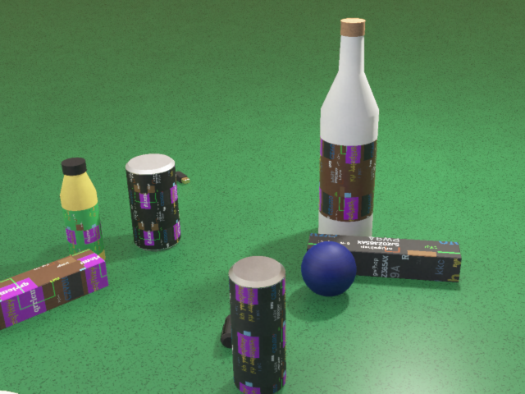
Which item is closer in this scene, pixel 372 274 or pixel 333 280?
pixel 333 280

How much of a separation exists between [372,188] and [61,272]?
41.4 cm

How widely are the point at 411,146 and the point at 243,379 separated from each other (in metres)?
0.738

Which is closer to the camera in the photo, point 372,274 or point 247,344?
point 247,344

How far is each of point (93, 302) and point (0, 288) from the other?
10.8 cm

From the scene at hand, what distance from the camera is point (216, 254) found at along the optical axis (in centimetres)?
90.5

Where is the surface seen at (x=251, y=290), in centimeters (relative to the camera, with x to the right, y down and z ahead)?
(-1.0, 8.3, 59.3)

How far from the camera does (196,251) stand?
912 millimetres

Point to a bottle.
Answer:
(348,142)

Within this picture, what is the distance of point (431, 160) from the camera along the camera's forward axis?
1.193m

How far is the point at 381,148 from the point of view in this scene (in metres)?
1.253

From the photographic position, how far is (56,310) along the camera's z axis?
31.14 inches

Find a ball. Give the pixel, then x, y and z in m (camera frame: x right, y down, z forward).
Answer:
(328, 268), at (0.077, 0.083, 0.768)

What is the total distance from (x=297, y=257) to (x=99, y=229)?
0.266 m

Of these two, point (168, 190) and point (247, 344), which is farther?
point (168, 190)

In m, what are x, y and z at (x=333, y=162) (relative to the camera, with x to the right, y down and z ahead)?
(0.093, -0.045, 0.868)

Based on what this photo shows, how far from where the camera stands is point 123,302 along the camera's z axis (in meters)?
0.804

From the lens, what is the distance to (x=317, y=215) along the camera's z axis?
1.004 m

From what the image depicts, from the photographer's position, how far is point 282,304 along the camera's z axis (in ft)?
2.017
